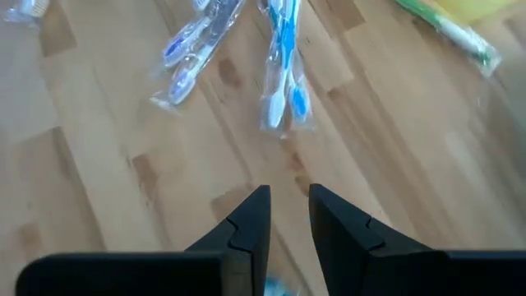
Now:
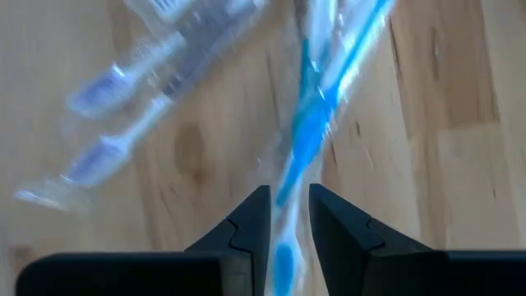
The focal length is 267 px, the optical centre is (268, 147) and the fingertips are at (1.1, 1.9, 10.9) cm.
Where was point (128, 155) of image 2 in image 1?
[196, 80]
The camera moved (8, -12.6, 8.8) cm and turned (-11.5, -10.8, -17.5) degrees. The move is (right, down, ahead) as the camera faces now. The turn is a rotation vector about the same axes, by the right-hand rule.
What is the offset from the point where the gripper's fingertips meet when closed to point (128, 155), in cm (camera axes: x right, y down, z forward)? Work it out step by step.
In image 1: (196, 80)
Lens distortion: small
Corrected for the turn = (196, 80) rotated by (11.5, 10.8, 17.5) degrees = (277, 10)
Disparity in x = 277 - 128 = 149 px
Pixels from centre = 277 - 268 = 9 px
Depth = (focal length · move right - pixels from centre · move ahead) / disparity = (267 · 8 - 9 · 8.8) / 149 = (2136 - 79.2) / 149 = 2056.8 / 149 = 13.8 cm
Right of the camera = (x - centre x) · depth / focal length = (128 - 268) · 13.8 / 267 = -7.2 cm
Down from the camera = (y - centre y) · depth / focal length = (155 - 147) · 13.8 / 267 = 0.4 cm
From the fingertips = (right, down, depth) - fingertips = (-7.2, 0.4, 13.8) - (1.1, 1.9, 10.9) = (-8.3, -1.5, 2.9) cm
Between the fingers? no
